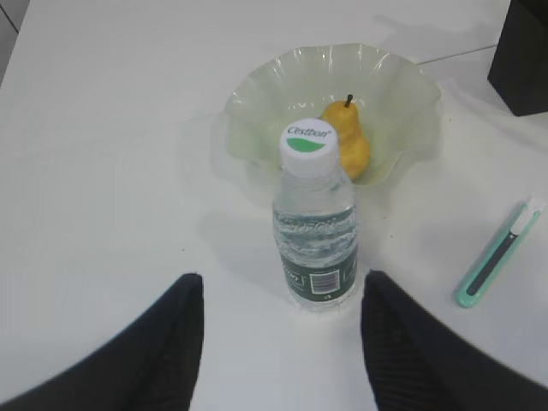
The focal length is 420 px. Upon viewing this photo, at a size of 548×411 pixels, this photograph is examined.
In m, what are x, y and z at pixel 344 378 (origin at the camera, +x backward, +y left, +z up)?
(-0.317, -0.052, -0.140)

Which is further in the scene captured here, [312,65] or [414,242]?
[312,65]

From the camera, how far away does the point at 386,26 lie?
60.0 cm

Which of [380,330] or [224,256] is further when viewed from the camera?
[224,256]

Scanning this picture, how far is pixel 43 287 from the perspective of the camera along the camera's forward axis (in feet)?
1.326

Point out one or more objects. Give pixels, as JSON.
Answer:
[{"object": "water bottle", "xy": [314, 226]}]

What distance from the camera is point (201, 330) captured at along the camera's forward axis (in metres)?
0.114

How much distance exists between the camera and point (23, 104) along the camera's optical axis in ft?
1.953

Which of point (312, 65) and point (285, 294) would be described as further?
point (312, 65)

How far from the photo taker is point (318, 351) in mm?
332

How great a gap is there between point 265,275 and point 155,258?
0.363 ft

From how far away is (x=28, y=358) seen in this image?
36.2 cm

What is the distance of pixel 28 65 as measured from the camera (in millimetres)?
660

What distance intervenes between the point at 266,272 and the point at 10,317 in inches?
9.39

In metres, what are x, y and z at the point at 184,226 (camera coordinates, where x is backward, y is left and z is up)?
(-0.426, 0.091, -0.036)

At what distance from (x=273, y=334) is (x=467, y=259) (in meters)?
0.178

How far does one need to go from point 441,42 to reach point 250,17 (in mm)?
288

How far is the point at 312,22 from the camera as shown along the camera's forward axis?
632 millimetres
